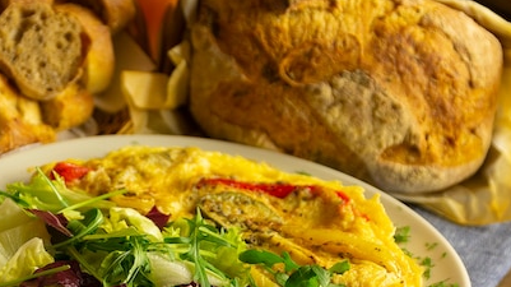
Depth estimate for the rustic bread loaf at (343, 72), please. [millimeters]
943
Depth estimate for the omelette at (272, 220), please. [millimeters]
852
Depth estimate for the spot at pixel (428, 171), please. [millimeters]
948
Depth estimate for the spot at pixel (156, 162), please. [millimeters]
896
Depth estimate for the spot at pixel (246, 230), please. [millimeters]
839
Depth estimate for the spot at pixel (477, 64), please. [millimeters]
944
